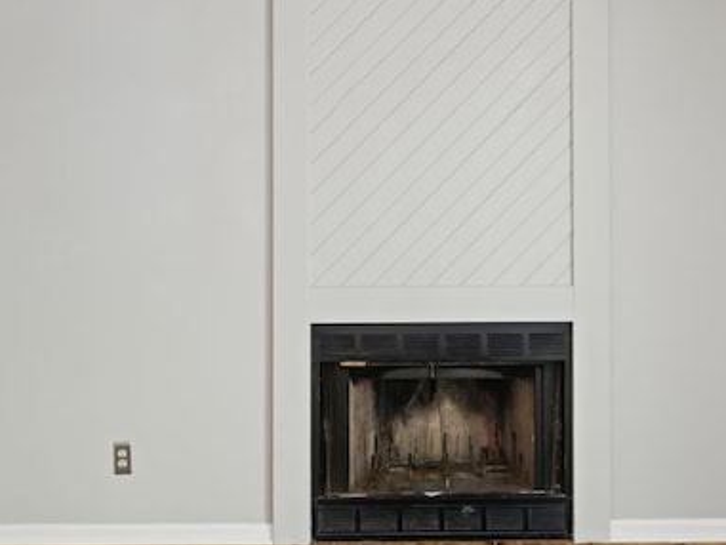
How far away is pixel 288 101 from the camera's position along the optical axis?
12.2 ft

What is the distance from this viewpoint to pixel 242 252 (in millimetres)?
3790

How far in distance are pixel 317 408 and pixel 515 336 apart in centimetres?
82

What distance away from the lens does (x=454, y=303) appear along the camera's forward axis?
3696 millimetres

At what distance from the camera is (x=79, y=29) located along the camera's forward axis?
3.82 metres

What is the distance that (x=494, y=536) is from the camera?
3716 millimetres

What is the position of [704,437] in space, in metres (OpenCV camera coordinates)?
(1.33, 0.64, 3.68)

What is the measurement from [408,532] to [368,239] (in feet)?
3.77

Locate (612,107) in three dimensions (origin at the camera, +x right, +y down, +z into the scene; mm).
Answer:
(966, -638, 3678)

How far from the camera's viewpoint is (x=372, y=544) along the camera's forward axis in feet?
12.2

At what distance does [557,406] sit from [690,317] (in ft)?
2.05

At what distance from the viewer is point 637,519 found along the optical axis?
3701mm

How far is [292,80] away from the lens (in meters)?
3.72

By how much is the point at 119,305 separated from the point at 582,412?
1838 millimetres

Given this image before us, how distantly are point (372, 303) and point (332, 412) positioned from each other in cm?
46

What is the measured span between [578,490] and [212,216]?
1769 millimetres

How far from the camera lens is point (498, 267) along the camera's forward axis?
12.1 feet

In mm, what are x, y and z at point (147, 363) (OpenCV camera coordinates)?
(-830, 351, 3818)
